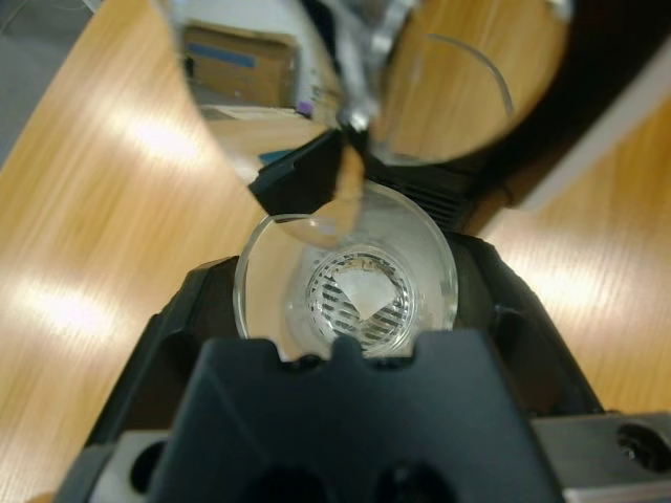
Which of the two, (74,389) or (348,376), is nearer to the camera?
(348,376)

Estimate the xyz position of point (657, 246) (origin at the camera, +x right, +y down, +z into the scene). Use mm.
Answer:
(194, -15, 187)

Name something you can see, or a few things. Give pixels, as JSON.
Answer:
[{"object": "chrome spout", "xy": [356, 100]}, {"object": "glass", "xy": [346, 278]}]

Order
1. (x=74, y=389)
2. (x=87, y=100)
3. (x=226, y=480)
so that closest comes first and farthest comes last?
(x=226, y=480), (x=74, y=389), (x=87, y=100)

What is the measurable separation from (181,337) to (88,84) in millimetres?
341

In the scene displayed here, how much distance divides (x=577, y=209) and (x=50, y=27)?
2.31 metres

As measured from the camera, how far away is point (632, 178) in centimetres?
19.7

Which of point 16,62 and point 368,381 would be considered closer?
point 368,381

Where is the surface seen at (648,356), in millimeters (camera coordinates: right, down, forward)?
(178, 50, 177)

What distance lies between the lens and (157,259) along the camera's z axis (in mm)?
237

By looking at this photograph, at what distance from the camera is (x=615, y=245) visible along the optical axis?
0.19 m

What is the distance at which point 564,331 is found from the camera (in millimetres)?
187

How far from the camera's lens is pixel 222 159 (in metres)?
0.24

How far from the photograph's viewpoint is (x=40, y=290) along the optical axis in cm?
24.8

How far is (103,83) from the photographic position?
0.28 m

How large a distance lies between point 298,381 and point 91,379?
258 millimetres

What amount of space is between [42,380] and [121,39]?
0.31 metres

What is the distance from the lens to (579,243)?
195 mm
